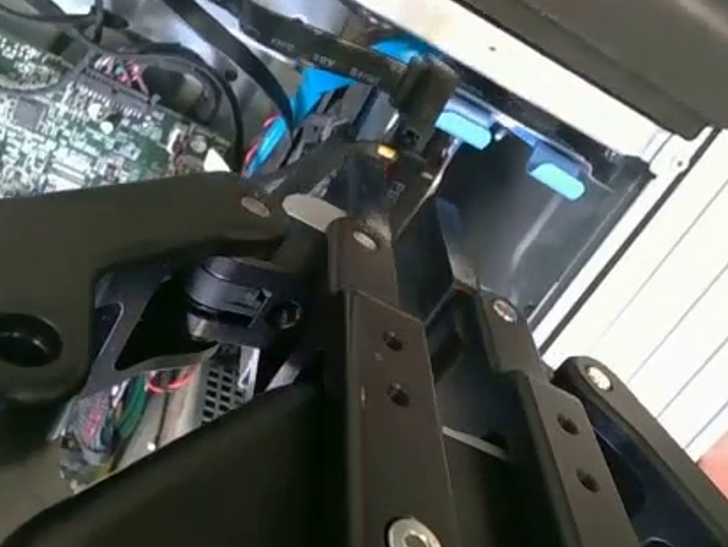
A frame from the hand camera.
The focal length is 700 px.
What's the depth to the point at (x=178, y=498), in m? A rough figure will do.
0.07 metres.
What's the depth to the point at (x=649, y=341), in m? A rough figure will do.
0.43 metres.
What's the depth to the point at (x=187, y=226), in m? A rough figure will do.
0.10 metres.
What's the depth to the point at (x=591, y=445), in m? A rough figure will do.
0.10 metres.
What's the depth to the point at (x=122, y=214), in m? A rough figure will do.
0.10 metres.
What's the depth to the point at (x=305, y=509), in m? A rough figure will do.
0.08 metres.
